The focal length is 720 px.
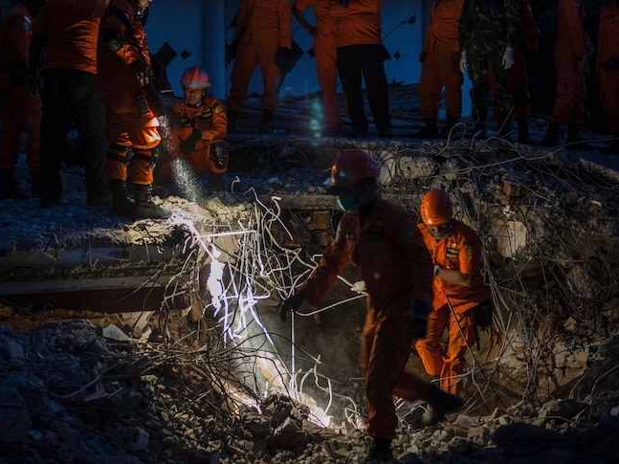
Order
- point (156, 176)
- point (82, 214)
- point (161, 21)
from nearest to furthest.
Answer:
point (82, 214), point (156, 176), point (161, 21)

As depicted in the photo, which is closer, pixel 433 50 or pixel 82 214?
pixel 82 214

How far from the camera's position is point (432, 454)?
4266 millimetres

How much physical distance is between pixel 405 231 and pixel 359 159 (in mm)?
489

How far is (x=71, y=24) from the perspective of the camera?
5.54 m

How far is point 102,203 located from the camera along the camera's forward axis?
6006 mm

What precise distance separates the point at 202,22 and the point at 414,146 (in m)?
5.13

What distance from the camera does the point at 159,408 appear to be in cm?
458

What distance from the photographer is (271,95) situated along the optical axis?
8028 millimetres

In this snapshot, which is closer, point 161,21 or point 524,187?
point 524,187

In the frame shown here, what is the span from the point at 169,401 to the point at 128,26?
270cm

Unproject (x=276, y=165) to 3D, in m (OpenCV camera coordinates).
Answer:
(-0.36, -0.71, 7.70)

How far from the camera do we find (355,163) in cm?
419

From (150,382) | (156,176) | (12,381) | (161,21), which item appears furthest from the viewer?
(161,21)

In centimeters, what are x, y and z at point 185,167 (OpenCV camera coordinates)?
(-123, -63, 709)

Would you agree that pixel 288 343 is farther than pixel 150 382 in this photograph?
Yes

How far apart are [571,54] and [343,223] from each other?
454cm

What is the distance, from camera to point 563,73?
7791 millimetres

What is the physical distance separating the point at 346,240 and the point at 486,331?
321 cm

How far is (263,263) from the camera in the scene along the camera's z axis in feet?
21.1

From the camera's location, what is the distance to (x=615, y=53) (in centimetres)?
743

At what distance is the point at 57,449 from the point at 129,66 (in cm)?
288

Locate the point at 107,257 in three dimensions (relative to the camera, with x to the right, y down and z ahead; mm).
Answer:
(-1457, 187, 5165)
